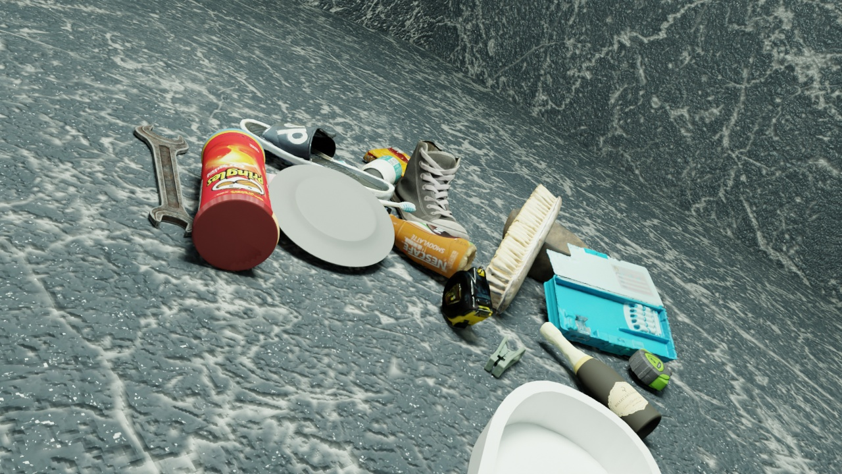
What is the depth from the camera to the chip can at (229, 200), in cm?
70.4
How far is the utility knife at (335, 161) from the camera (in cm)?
100.6
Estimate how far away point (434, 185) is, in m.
0.93
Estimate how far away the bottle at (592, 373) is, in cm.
76.2
